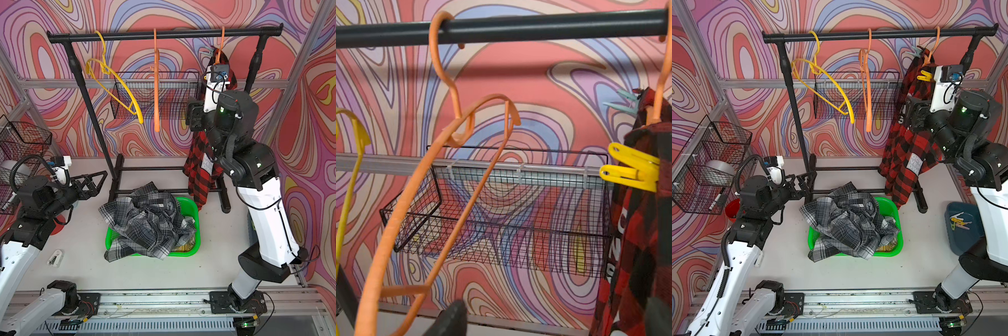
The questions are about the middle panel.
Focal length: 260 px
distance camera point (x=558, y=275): As far as I can tell, point (x=558, y=275) is 0.664 meters from the camera.
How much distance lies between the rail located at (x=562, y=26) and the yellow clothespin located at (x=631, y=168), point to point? Going straight from the rail located at (x=562, y=26) to the yellow clothespin located at (x=631, y=168) covers 0.132 meters.
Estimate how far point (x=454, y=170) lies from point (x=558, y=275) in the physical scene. Point (x=558, y=275) and point (x=454, y=170) sit about 0.366 meters from each other.
